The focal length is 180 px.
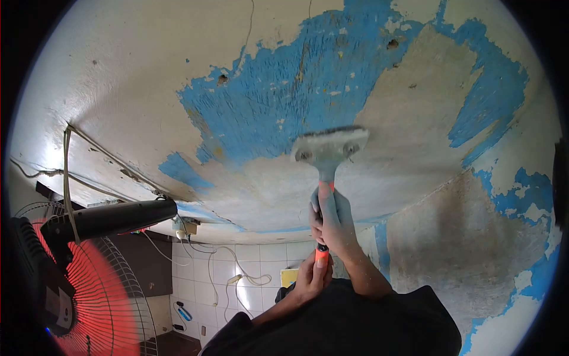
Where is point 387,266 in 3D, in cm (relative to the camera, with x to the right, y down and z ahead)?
(62.7, 51.6, 95.0)

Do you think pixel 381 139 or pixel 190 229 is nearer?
pixel 381 139

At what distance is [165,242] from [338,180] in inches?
98.02

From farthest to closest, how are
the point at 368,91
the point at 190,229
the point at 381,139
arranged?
the point at 190,229 > the point at 381,139 > the point at 368,91

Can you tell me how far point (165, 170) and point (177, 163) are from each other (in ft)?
0.142

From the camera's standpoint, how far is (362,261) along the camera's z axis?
0.880 feet

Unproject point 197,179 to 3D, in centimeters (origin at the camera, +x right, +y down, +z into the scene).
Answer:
(-17.7, -1.1, 32.4)

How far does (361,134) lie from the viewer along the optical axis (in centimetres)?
21.2

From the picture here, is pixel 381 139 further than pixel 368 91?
Yes

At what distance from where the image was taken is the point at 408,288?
66.0 centimetres

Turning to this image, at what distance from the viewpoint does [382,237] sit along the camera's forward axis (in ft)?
3.499

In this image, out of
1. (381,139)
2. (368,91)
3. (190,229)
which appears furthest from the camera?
(190,229)

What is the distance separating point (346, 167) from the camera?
1.056 ft

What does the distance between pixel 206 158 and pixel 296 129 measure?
0.145 m

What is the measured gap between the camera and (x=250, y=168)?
11.84 inches

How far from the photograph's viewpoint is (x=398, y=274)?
0.791m

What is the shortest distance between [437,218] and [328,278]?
1.606 ft

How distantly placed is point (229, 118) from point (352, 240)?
0.774 ft

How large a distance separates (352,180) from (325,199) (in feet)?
0.574

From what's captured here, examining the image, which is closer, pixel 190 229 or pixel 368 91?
pixel 368 91

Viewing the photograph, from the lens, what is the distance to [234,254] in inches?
77.39

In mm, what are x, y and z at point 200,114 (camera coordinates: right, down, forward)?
(-97, -77, 173)

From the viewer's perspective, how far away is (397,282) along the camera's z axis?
78.3 centimetres
